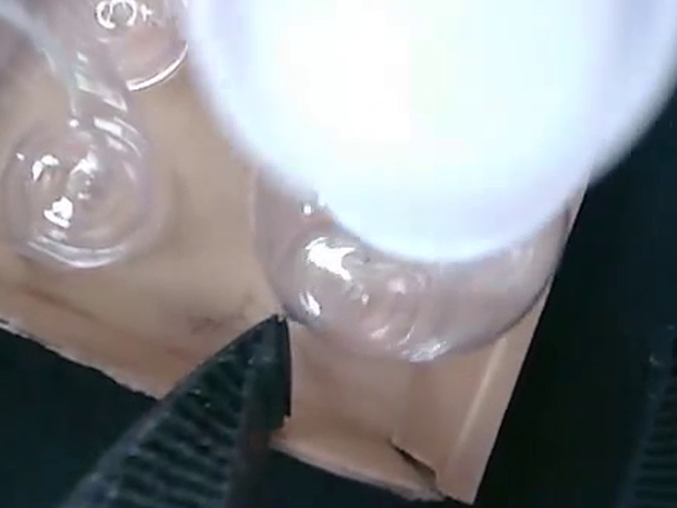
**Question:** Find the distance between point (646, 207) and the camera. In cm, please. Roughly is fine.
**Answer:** 17

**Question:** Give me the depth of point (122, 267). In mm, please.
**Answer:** 168

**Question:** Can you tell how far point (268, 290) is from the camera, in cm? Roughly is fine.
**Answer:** 17

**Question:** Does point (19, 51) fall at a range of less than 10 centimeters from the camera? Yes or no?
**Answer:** No

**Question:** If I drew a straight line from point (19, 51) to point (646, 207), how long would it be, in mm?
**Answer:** 160

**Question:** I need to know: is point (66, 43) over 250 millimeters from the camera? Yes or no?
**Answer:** No

